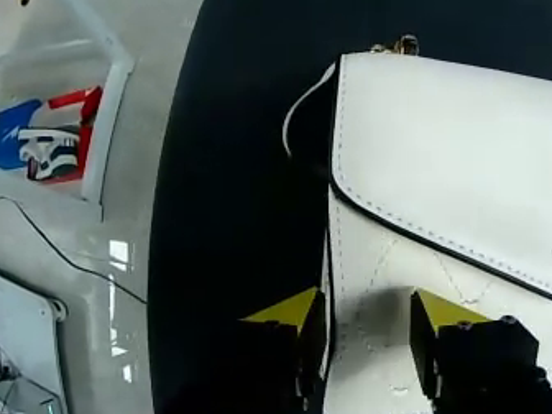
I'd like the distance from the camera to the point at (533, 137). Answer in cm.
11.6 cm
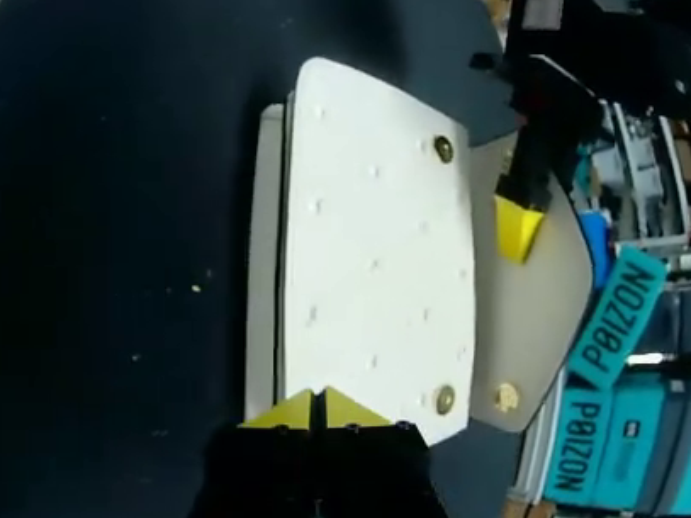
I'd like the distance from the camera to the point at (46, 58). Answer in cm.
10.7 cm
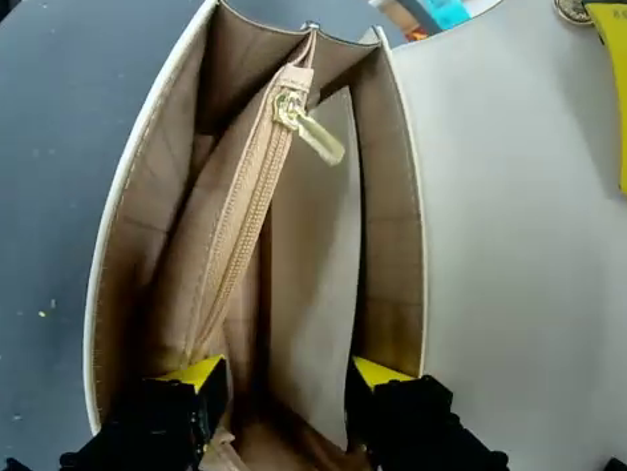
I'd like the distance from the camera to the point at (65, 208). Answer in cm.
11.5 cm
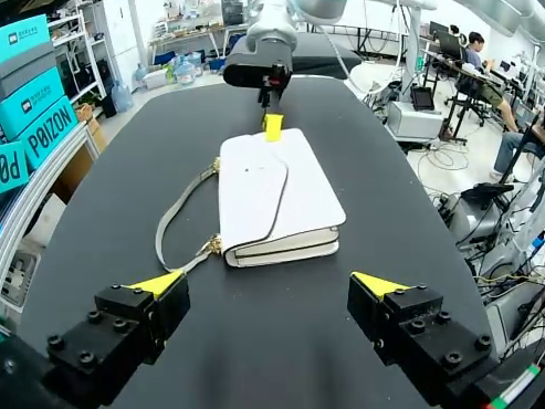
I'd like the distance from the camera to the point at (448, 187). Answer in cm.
138.0 cm
